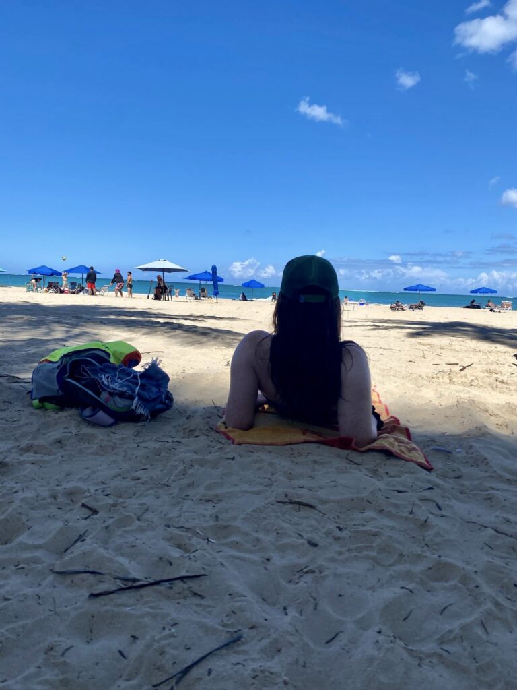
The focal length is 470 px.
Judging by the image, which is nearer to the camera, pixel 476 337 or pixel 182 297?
pixel 476 337

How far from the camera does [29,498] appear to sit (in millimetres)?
2123

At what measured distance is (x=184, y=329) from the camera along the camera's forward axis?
318 inches

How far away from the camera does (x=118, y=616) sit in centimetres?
144

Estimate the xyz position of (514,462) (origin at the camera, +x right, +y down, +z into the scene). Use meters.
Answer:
(1.60, 0.74, 2.94)

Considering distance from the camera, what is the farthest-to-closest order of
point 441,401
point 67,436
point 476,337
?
1. point 476,337
2. point 441,401
3. point 67,436

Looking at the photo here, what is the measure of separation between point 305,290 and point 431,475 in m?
1.25

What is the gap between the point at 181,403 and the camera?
4.04 meters

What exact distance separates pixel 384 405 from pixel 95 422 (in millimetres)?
2195

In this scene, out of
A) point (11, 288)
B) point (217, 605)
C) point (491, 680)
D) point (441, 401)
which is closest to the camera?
point (491, 680)

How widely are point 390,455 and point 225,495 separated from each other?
42.9 inches

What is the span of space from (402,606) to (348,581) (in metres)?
0.19

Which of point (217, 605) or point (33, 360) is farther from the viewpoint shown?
point (33, 360)

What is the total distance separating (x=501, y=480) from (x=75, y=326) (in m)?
6.87

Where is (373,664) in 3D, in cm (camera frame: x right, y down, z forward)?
(32, 89, 131)

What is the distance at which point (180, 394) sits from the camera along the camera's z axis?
4.29m

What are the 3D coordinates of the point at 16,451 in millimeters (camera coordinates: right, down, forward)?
(-1409, 621, 2730)

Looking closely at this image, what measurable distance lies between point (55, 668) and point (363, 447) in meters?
2.02

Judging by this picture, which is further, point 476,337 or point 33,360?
point 476,337

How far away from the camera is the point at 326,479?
2.46 m

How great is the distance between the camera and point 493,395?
4.50 m

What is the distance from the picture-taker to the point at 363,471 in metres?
2.59

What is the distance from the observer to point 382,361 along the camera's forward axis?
6.17m
